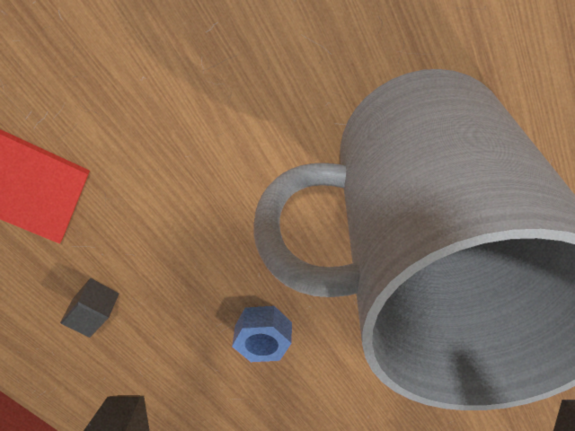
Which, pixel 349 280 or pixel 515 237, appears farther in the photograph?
pixel 349 280

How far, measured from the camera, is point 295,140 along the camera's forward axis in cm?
23.6

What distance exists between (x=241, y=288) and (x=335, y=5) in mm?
169

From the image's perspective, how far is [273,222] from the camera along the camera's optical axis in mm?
179

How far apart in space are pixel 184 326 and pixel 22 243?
10.9cm

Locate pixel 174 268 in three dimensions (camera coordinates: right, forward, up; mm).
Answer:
(-66, 287, -31)

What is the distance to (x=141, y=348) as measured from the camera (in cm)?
33.2

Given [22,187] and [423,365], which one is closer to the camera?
[423,365]

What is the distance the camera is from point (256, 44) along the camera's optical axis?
0.686 ft

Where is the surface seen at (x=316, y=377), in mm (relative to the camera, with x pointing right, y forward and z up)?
(21, 345, -115)

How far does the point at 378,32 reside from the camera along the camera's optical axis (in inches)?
8.06

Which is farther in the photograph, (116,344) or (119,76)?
(116,344)

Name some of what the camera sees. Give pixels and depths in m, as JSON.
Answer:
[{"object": "mug", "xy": [426, 207], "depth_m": 0.141}, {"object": "nut", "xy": [262, 343], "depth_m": 0.314}, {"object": "tile", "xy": [38, 188], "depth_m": 0.252}, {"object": "block", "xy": [90, 308], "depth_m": 0.279}]

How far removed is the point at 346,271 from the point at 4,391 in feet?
1.08

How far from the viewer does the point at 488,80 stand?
0.707 feet

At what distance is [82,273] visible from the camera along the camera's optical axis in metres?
0.29

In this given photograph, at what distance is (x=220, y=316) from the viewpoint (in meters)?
0.31

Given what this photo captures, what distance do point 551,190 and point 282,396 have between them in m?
0.27
